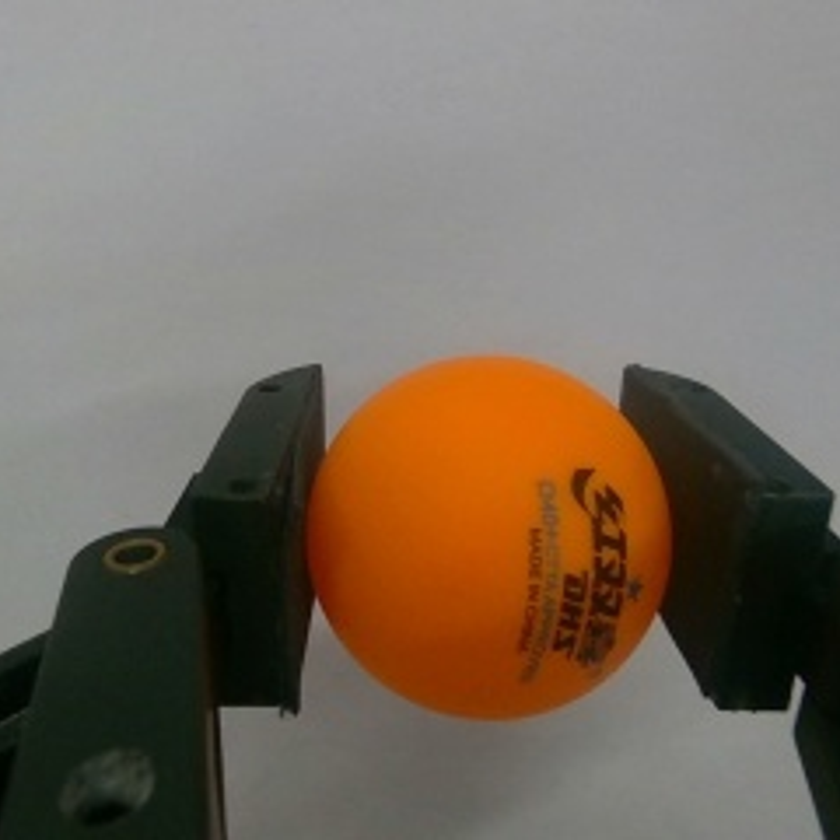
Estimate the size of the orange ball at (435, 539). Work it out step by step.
Real size ≈ 4.2 cm
Edge pixels: (309, 539), (670, 539)
Apparent size = 670 − 309 = 361 px
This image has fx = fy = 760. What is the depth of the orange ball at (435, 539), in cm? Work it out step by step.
Distance = focal length × real size ÷ apparent size = 760 × 4.2 ÷ 361 = 8.8 cm
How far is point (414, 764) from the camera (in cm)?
12.9
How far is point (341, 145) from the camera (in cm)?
19.0
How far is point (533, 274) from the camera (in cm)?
17.8
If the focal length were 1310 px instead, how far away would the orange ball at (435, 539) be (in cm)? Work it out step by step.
Distance = focal length × real size ÷ apparent size = 1310 × 4.2 ÷ 361 = 15.2 cm
